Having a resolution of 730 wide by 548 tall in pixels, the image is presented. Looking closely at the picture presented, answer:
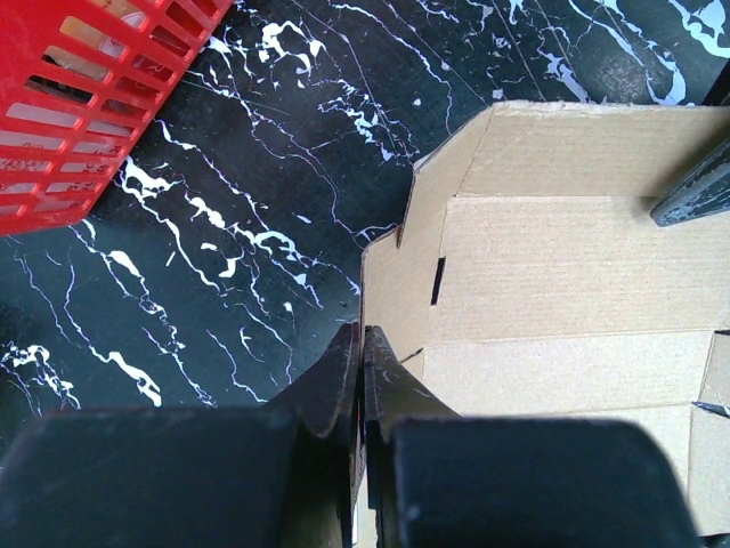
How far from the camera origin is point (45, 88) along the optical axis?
0.665 ft

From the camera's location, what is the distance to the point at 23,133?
0.207 meters

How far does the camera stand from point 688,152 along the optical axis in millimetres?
171

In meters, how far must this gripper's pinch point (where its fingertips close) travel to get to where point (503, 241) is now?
0.090

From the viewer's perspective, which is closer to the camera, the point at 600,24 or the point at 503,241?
the point at 503,241

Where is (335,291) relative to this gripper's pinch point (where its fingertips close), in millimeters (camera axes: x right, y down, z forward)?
(-18, -10, 145)

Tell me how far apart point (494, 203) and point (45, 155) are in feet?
0.739

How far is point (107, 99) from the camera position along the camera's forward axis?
236 mm

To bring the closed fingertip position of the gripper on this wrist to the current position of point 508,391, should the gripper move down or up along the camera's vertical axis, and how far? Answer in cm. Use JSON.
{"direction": "down", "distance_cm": 4.6}

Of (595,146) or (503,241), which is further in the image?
(503,241)

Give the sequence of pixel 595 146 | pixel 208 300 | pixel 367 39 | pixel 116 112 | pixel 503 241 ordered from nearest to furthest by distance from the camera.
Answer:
pixel 595 146, pixel 503 241, pixel 116 112, pixel 367 39, pixel 208 300

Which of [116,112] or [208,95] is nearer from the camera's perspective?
[116,112]

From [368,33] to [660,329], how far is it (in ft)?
0.810

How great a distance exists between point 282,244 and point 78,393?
193 millimetres

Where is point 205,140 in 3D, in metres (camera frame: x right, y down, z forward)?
(-0.107, -0.091, 0.294)

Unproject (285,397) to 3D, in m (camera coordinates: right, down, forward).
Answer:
(-0.016, 0.023, 0.086)

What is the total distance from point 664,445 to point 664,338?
72mm

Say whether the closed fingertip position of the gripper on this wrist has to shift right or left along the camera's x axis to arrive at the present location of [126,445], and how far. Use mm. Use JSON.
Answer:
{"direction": "left", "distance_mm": 16}

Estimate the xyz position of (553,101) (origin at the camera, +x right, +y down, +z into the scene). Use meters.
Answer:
(0.113, -0.107, 0.266)

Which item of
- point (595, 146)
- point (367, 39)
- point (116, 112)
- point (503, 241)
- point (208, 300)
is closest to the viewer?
point (595, 146)

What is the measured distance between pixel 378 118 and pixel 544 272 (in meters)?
0.141

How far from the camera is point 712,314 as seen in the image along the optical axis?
0.248 m

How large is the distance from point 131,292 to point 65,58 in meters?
0.160

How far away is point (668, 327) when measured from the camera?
0.250 meters

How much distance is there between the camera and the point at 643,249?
21.6cm

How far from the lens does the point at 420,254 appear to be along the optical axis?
185mm

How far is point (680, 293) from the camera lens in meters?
0.236
